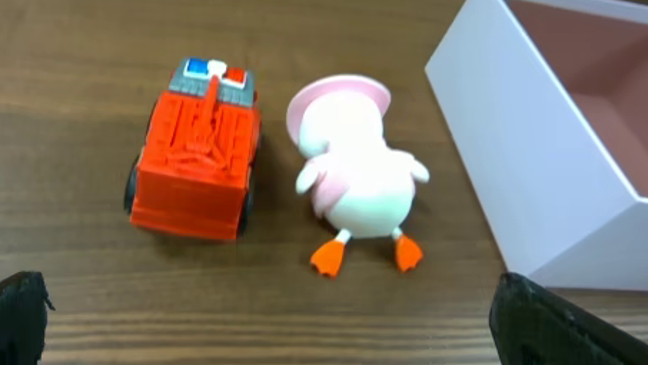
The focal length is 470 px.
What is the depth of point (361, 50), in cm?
38.8
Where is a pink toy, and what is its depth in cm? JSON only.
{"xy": [358, 173], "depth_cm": 23.9}
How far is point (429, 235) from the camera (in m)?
0.277
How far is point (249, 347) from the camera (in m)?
0.212
